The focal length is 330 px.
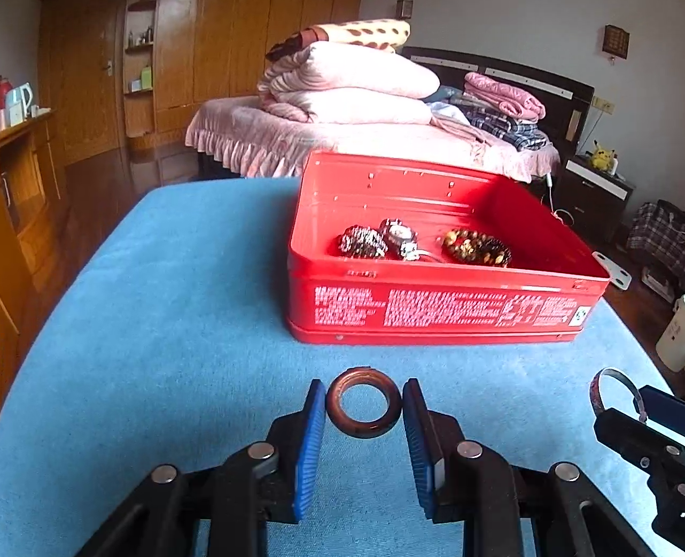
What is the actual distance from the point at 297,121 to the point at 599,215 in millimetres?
1862

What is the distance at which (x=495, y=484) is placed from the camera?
0.055 meters

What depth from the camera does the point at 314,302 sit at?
196mm

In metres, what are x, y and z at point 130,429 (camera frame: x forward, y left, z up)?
(0.149, 0.127, -0.085)

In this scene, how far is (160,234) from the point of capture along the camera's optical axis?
324 mm

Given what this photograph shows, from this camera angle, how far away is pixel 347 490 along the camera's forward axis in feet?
0.453

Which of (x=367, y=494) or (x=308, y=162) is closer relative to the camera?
(x=367, y=494)

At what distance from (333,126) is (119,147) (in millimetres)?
3118

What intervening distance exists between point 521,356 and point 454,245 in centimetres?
14.3

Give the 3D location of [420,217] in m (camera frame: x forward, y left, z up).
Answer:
(0.389, -0.094, 0.075)

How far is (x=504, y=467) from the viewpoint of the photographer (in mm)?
60

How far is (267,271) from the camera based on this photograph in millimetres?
280

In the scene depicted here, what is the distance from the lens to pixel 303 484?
0.066m

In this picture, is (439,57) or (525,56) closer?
(525,56)

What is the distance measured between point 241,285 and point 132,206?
6.166ft

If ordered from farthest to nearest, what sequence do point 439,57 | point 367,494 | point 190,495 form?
point 439,57
point 367,494
point 190,495

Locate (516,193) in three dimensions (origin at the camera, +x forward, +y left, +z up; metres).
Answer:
(0.345, -0.205, 0.106)

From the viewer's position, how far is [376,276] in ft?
0.609

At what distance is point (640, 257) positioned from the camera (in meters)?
1.469

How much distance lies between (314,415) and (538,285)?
0.581 ft

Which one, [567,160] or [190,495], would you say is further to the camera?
[567,160]

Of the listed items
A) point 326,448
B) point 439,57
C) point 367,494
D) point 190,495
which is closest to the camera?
point 190,495

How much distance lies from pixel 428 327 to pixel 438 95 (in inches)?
101.82
